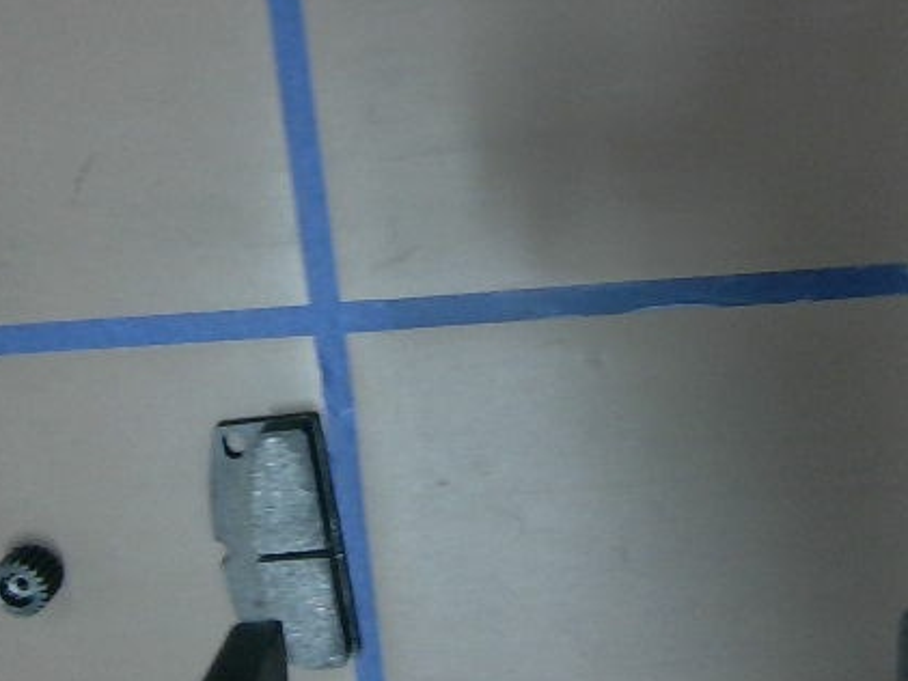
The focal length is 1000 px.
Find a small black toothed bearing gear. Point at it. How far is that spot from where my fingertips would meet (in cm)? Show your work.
Where the fingertips would meet: at (585, 638), depth ≈ 16.0 cm
Small black toothed bearing gear: at (24, 578), depth ≈ 33.8 cm
Forward = object depth - fingertip depth = 33.8 - 16.0 = 17.8 cm
Right of the fingertips ≈ -17.6 cm
Down from the fingertips ≈ 4.4 cm
Distance = sqrt(forward^2 + right^2 + down^2) = sqrt(17.8^2 + (-17.6)^2 + 4.4^2) = 25.4 cm
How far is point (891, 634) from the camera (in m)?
0.33
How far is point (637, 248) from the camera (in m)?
0.30
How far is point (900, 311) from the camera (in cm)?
30.2
